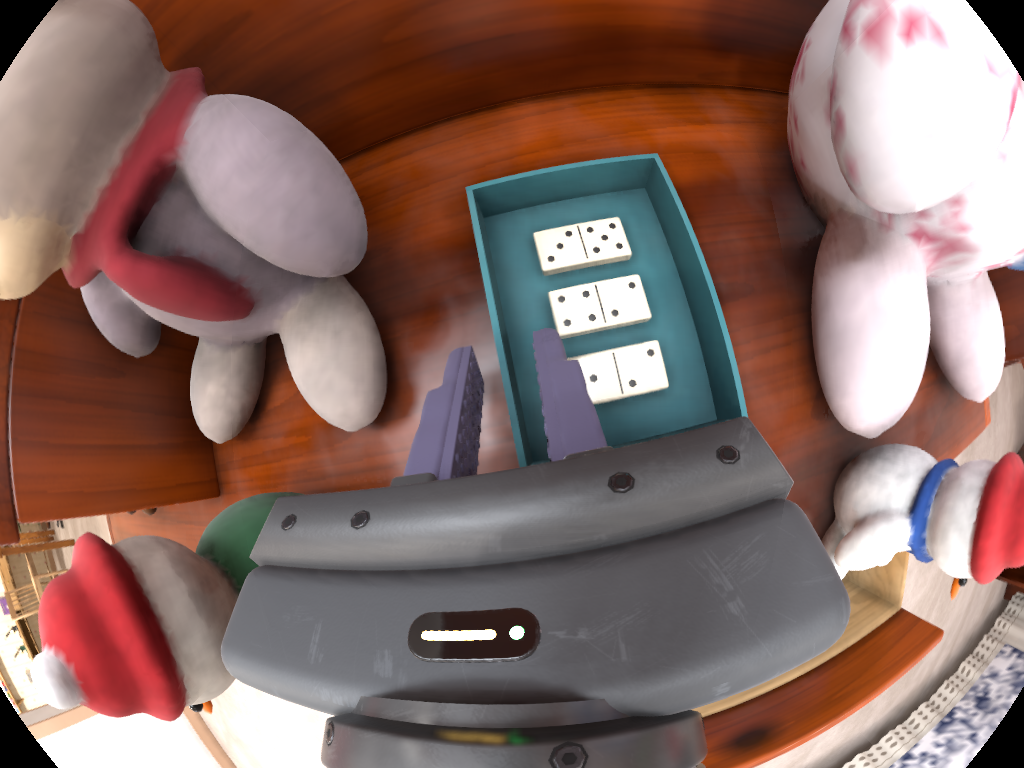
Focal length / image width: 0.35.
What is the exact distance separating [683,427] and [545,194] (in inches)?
5.62

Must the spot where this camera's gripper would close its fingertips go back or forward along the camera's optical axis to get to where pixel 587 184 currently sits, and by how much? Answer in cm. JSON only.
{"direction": "forward", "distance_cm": 1.9}

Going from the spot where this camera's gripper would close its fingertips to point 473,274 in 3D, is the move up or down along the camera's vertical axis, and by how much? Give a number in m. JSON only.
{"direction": "up", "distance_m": 0.049}

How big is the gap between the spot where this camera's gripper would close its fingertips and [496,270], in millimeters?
60

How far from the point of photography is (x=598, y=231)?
172 millimetres

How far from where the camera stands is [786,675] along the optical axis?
22.5cm

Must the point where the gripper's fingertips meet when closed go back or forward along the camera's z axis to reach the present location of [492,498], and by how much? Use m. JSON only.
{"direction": "back", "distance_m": 0.090}

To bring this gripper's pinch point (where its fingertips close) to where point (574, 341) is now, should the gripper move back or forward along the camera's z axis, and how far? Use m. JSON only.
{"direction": "forward", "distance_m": 0.024}

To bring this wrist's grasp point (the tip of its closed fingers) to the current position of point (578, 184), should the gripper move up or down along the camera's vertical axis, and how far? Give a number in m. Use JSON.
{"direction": "up", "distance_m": 0.097}

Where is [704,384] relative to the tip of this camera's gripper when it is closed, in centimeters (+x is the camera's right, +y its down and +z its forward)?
(10.0, 1.1, 1.2)

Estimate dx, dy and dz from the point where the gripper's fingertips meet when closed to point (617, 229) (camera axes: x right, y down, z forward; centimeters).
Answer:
(5.7, -7.0, 1.8)

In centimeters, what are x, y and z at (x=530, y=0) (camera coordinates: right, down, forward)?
(1.0, -21.1, 11.5)

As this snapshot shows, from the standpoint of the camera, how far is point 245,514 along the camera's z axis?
122 mm

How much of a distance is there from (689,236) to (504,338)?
102 millimetres

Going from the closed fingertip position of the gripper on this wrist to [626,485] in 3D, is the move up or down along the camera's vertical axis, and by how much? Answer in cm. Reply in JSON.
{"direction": "down", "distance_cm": 2.8}

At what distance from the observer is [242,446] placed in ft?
0.666

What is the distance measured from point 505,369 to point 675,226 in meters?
0.113

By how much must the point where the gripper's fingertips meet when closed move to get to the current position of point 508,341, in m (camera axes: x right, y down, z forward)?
(0.000, -0.010, 0.026)

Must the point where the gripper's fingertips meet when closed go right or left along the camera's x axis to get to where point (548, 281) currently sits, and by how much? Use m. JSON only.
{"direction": "right", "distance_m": 0.021}

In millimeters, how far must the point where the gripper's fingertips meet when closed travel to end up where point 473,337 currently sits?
41
